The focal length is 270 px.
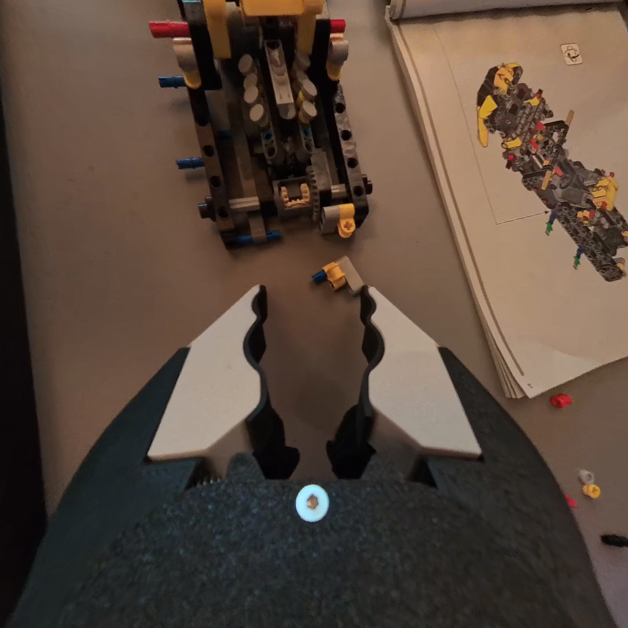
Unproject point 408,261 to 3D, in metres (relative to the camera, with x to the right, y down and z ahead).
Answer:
(0.060, -0.033, 0.171)

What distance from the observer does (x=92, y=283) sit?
0.148m

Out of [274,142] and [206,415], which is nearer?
[206,415]

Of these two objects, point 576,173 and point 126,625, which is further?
point 576,173

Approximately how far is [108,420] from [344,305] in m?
0.140

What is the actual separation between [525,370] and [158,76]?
0.891 ft

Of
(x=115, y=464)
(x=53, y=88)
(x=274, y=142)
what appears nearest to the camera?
(x=115, y=464)

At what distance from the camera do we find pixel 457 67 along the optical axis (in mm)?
186

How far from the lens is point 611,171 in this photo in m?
0.194

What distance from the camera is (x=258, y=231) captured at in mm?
152

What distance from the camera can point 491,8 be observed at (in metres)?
0.189

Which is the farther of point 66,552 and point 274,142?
point 274,142

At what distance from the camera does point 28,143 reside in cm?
15.2

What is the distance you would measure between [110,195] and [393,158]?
17.2cm

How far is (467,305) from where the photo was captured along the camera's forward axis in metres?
0.172

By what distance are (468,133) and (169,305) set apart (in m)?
0.221

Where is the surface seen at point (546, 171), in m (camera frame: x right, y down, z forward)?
(0.162, -0.099, 0.188)

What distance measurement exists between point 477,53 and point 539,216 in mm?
122

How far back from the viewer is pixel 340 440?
0.501 feet

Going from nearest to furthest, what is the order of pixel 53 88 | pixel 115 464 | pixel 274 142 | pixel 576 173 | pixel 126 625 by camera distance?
1. pixel 126 625
2. pixel 115 464
3. pixel 274 142
4. pixel 53 88
5. pixel 576 173

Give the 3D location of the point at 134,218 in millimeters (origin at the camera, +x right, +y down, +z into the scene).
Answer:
(-101, -54, 155)

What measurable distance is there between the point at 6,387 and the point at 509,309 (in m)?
0.275

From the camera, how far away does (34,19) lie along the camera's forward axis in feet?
0.528
